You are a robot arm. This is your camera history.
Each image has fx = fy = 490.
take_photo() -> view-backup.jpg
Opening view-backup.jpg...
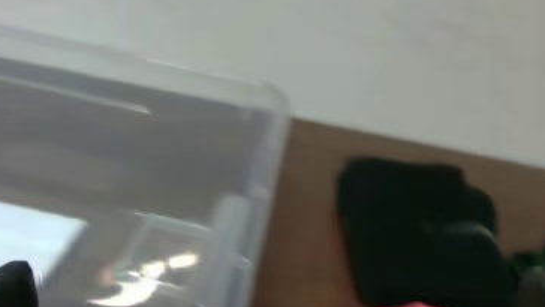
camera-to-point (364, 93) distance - 61 centimetres
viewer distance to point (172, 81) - 35 centimetres
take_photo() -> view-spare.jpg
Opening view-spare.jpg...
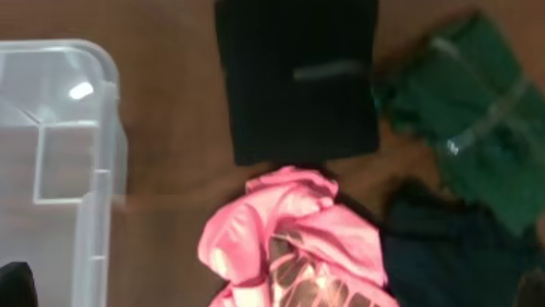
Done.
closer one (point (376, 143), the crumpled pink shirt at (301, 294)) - the crumpled pink shirt at (301, 294)
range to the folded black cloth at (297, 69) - 42 centimetres
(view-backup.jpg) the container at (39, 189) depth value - 40 centimetres
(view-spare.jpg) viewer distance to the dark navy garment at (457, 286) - 39 centimetres
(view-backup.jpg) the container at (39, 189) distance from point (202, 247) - 14 centimetres
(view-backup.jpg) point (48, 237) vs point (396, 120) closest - point (48, 237)
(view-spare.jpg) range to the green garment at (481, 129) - 41 centimetres
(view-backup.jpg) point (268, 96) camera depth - 34 centimetres
